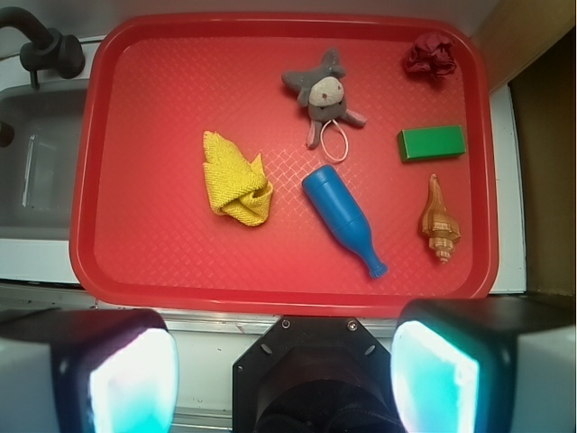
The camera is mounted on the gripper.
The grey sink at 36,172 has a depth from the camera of 0.305 m.
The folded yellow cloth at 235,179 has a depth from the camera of 0.269 m.
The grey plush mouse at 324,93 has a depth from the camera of 0.273 m.
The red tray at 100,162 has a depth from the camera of 0.301 m.
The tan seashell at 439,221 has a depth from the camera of 0.259 m.
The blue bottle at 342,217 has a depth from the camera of 0.259 m.
